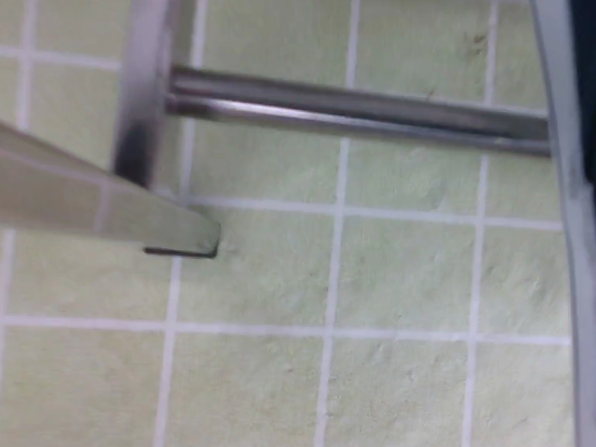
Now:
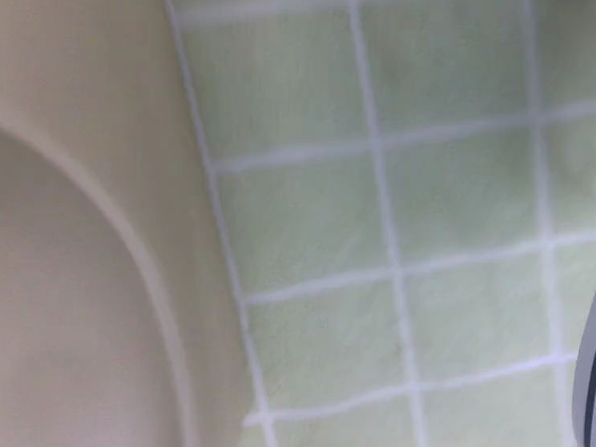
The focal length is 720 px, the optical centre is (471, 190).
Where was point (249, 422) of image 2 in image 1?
out of view
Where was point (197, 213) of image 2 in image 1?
out of view
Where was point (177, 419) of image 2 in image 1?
out of view
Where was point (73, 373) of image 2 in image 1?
out of view
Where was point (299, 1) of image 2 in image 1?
out of view
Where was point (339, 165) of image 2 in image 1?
out of view
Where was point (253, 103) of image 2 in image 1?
out of view
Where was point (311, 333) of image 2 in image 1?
out of view
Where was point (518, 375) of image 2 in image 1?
out of view
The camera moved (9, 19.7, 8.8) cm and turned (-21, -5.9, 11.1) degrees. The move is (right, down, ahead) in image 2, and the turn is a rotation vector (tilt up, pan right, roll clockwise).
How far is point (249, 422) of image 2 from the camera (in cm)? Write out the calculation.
Same point in image 1: out of view, so can't triangulate
Depth ≈ 23.0 cm
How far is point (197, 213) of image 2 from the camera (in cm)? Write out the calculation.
Same point in image 1: out of view, so can't triangulate
Depth ≈ 20.1 cm
